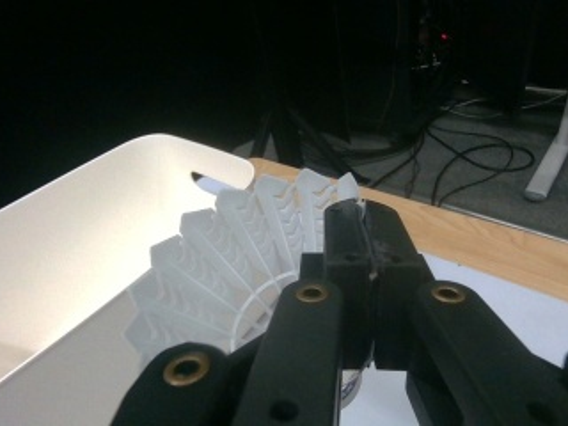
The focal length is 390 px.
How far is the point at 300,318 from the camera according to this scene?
0.066 metres

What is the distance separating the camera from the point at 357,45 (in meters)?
1.343

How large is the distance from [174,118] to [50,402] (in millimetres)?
1304

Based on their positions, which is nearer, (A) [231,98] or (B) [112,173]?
(B) [112,173]

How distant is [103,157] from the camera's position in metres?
0.390

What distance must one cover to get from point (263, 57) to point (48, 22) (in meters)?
0.633

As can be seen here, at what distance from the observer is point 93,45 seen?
117.0 centimetres

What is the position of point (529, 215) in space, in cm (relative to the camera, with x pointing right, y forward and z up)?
(81.7, 121.1, -0.9)

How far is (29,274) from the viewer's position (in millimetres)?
373

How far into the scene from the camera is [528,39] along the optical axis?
124.9 centimetres

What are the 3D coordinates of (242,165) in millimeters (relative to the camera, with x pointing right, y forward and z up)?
(-35, 335, 40)

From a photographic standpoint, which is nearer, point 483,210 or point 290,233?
point 290,233

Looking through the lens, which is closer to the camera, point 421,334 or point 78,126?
point 421,334

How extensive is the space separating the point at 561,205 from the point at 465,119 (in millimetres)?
656

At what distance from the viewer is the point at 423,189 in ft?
4.706

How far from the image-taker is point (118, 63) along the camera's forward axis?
4.051 ft

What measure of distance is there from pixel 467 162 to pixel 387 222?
1.574 m
